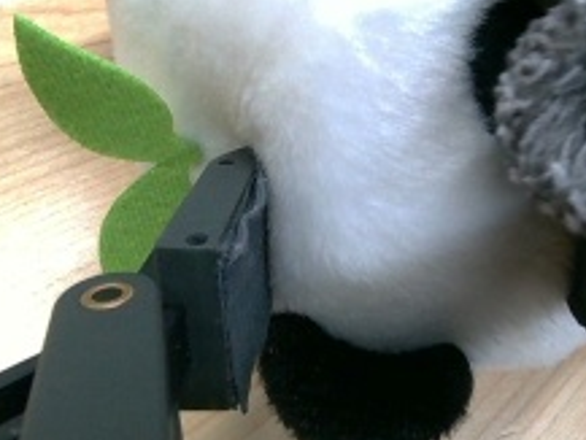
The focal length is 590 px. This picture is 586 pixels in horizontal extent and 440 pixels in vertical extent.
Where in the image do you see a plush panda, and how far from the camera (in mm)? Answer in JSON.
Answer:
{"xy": [325, 63], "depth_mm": 76}

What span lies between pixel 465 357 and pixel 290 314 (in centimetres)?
2.8

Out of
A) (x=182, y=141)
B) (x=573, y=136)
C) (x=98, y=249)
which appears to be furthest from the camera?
(x=98, y=249)

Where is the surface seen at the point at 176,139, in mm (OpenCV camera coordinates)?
(-21, -15, 112)

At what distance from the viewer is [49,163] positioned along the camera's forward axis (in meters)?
0.15

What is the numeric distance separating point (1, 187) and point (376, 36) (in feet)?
0.34

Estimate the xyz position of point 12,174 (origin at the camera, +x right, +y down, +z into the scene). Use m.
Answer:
(-0.066, -0.011, 0.145)

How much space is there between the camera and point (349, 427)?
82 mm

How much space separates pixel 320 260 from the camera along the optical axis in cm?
8.5

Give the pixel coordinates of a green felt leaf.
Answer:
[101,109]

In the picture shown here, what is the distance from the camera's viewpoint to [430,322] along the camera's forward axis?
8.5cm

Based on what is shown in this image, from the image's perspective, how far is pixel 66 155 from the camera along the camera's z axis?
0.494 feet

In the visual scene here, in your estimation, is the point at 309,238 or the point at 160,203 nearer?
the point at 309,238

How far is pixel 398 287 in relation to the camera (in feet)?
0.27

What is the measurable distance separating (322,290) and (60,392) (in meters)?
0.04

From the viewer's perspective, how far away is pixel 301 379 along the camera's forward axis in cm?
8.5

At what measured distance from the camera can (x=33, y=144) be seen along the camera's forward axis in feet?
0.49

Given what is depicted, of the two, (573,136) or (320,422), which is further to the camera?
(320,422)
